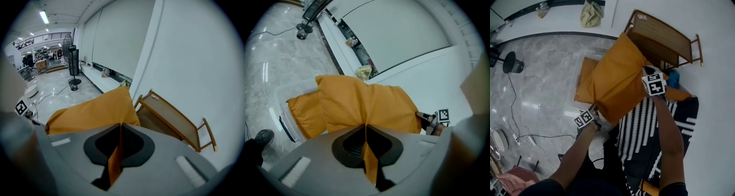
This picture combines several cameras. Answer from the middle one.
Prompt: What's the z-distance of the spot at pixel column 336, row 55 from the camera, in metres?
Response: 0.870 metres

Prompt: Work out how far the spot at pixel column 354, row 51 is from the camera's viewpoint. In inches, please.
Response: 40.4 inches

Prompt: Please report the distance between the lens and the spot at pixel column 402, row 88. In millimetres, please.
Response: 793 millimetres

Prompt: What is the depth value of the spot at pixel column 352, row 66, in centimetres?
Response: 88.7 centimetres

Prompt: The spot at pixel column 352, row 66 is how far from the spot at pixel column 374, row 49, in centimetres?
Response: 49.8 centimetres

